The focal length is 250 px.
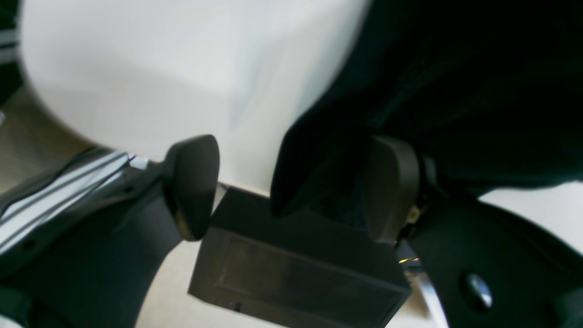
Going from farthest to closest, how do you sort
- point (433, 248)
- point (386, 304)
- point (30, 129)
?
point (30, 129) > point (386, 304) > point (433, 248)

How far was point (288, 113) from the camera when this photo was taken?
0.416 feet

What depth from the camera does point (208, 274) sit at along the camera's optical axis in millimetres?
534

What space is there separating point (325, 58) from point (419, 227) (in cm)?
8.3

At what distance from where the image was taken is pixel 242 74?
0.401ft

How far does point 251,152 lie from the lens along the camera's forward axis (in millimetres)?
136

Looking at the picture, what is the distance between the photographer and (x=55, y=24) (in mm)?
122

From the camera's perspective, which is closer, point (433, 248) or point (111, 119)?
point (433, 248)

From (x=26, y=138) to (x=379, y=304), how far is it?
4.305ft

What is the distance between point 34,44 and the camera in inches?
4.91

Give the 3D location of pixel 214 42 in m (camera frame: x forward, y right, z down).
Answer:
(0.118, -0.039, -0.059)

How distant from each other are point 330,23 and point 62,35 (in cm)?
13.5

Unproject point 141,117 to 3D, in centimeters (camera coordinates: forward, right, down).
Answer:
(13.5, -8.5, -2.7)

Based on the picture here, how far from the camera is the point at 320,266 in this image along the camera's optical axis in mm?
503

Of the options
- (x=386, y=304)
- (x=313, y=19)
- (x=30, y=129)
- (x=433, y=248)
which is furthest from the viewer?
(x=30, y=129)

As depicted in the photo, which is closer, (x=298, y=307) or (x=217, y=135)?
(x=217, y=135)

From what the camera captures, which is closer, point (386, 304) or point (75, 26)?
point (75, 26)

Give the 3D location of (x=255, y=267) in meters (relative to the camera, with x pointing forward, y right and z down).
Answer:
(0.514, -0.085, 0.209)

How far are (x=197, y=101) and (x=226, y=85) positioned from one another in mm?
18

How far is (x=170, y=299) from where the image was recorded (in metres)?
1.166

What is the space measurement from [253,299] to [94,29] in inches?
22.02

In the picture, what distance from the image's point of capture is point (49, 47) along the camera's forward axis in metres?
0.125
